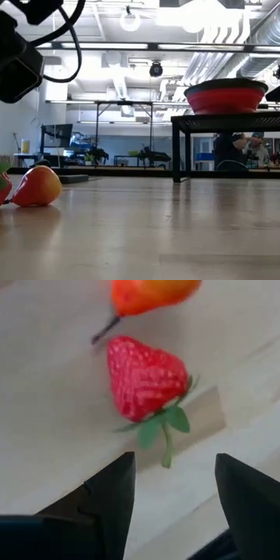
side offset the strawberry seen at <143, 379>: left 1.3 centimeters
the small orange fruit seen at <149, 292> horizontal offset from tool tip: left 1.0 centimeters
estimated depth of the small orange fruit seen at <149, 292>: 8.0 centimeters
